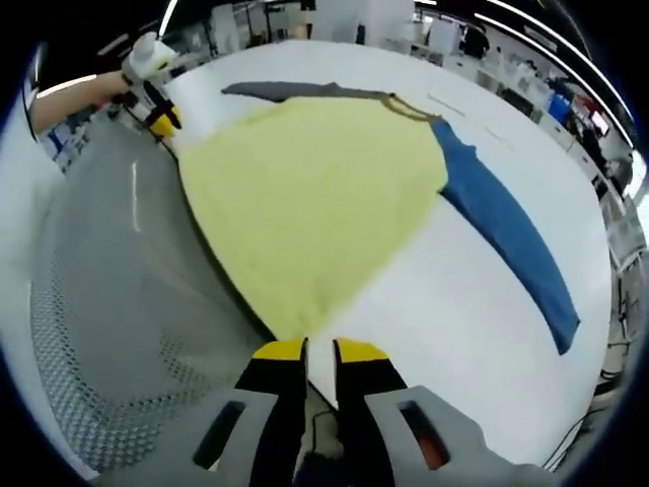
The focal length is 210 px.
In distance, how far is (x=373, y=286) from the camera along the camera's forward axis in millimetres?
179

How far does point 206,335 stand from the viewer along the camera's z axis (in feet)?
0.531

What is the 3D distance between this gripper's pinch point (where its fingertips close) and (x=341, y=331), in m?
0.037

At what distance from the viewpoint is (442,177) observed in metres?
0.234

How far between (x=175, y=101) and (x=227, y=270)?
79.9cm

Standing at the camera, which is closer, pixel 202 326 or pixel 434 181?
pixel 202 326

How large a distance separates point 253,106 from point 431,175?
0.389m

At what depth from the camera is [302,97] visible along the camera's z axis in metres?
0.363

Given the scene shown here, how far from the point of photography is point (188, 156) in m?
0.299

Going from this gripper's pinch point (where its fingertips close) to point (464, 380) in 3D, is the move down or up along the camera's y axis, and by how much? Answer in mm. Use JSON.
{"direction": "down", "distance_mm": 63}

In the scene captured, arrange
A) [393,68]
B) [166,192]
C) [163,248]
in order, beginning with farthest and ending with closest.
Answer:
[393,68] > [166,192] > [163,248]

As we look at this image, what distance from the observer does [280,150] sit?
276 mm

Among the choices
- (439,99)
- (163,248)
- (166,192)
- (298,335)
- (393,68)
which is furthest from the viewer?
(393,68)

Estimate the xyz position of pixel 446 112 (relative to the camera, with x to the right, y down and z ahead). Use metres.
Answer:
(0.287, -0.302, 0.361)

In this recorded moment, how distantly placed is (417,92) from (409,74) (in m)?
0.220

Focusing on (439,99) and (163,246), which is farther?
(439,99)

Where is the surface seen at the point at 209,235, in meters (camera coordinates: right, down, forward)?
(-0.121, -0.009, 0.212)

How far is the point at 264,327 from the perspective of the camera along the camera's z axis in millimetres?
171

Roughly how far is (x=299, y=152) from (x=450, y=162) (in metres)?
0.216

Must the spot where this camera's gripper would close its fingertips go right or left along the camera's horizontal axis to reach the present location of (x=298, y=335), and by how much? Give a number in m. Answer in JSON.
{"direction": "left", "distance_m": 0.029}

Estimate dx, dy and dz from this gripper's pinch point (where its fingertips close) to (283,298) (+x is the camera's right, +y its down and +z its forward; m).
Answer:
(-0.043, -0.010, 0.047)

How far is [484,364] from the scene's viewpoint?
131 mm

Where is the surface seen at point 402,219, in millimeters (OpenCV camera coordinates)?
(83, -25, 208)

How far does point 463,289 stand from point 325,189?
180 millimetres

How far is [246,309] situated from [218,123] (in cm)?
38.3

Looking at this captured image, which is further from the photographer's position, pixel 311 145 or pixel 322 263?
pixel 311 145

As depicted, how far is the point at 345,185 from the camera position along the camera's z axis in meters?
0.235
